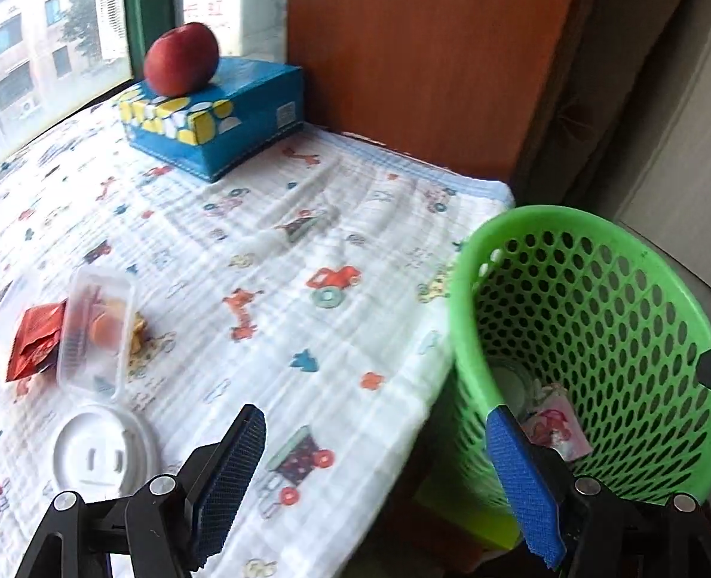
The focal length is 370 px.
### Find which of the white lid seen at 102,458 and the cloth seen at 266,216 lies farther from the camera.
cloth

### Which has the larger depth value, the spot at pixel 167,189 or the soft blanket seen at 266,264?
spot at pixel 167,189

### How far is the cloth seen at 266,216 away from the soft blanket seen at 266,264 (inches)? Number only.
2.4

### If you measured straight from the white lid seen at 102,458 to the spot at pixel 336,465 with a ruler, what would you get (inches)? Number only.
5.9

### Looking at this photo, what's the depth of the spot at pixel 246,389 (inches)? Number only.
8.8

